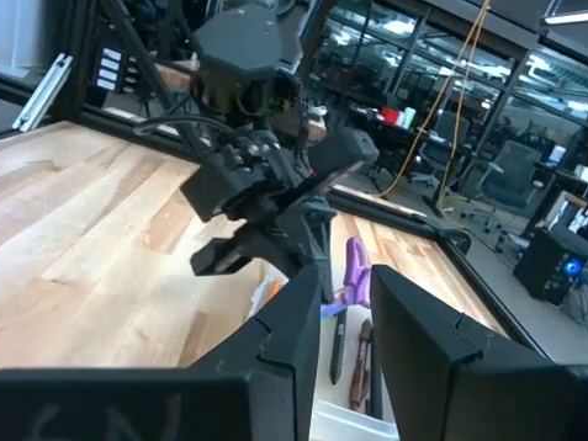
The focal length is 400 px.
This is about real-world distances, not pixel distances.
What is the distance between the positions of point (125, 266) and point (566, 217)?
3915mm

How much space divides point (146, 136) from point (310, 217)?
0.526 metres

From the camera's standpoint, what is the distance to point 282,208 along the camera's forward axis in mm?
321

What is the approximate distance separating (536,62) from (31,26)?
4.790 m

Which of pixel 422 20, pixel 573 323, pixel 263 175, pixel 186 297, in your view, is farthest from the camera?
pixel 422 20

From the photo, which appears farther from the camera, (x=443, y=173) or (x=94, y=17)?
(x=443, y=173)

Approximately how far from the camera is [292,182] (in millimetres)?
314

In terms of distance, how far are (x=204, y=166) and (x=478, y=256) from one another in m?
3.705

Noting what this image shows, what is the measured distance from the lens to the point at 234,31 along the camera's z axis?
29.2 cm

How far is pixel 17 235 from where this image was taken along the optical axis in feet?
1.284

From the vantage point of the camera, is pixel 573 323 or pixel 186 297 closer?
pixel 186 297

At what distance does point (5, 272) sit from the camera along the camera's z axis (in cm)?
34.3

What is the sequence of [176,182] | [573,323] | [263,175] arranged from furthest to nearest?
[573,323] → [176,182] → [263,175]

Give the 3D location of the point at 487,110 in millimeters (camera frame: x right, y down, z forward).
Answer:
(2088, -1190, 4180)

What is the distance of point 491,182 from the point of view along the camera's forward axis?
4033 mm

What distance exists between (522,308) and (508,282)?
16.55 inches

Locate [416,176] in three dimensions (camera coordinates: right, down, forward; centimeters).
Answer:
(128.0, -45.9, 412.3)

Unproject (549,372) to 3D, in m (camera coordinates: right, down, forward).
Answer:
(0.028, 0.017, 0.042)

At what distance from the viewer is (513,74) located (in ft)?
13.602

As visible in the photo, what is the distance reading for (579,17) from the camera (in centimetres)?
332.8

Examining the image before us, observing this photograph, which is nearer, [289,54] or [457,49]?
[289,54]

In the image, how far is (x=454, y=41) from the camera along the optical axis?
13.261ft

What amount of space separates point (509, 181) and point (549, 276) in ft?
4.151
